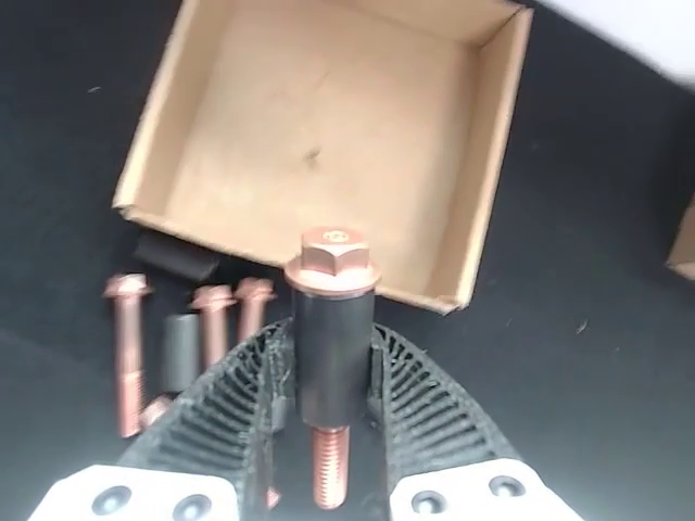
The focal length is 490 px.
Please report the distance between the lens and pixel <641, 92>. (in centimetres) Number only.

30.2

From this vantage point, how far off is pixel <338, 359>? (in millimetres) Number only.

118

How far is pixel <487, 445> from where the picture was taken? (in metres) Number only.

0.087

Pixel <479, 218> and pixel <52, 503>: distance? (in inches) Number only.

8.1

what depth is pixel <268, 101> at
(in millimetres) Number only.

273

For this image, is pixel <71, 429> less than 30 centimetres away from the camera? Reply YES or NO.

YES

